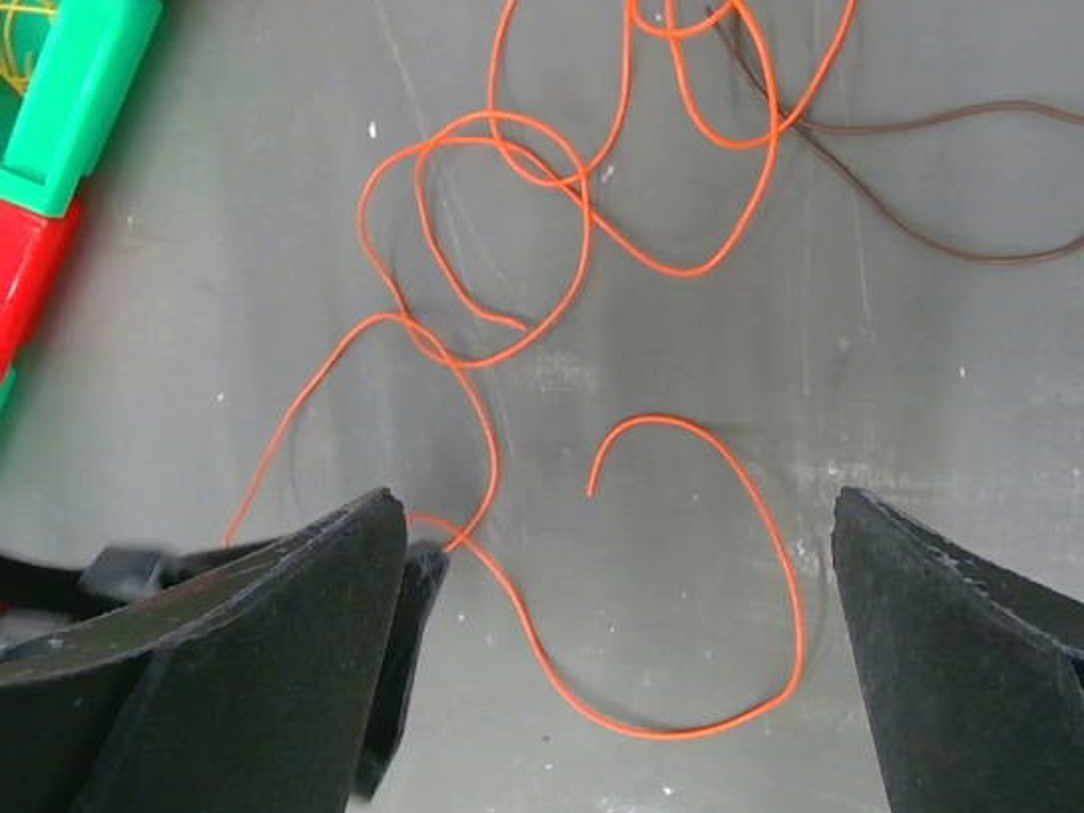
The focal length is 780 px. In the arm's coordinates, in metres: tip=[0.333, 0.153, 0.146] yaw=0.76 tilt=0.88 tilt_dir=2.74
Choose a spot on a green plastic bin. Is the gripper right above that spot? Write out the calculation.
Green plastic bin: pixel (54, 128)
Going straight down, the gripper lands at: (790, 429)
Gap right in the image ≈ -0.327 m
Gap up in the image ≈ 0.123 m
Image right, in the arm's axes = (cos(yaw), sin(yaw)) = (cos(0.76), sin(0.76)) = (0.725, 0.689)
Image up, in the arm's axes = (-sin(yaw), cos(yaw)) = (-0.689, 0.725)
Move = gap right × image right + gap up × image up = -0.327 × (0.725, 0.689) + 0.123 × (-0.689, 0.725) = (-0.322, -0.136) m
New position = tip + move = (0.333, 0.153) + (-0.322, -0.136) = (0.011, 0.017) m
Length of the move = √((-0.322)² + (-0.136)²) = 0.350 m
Lined up (within 0.02 m)? 0.350 ≥ 0.02, so no
